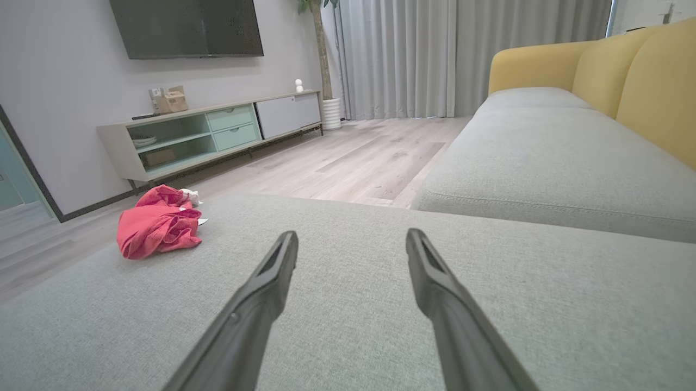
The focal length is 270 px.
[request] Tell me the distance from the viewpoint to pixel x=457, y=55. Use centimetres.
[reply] around 303.3 centimetres
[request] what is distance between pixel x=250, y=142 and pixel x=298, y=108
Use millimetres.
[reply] around 718 millimetres
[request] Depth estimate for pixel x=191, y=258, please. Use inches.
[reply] around 14.1 inches
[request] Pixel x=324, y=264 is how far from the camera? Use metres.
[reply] around 0.303 metres
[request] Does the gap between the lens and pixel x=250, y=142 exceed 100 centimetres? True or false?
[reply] true
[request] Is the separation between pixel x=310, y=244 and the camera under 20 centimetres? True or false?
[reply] false
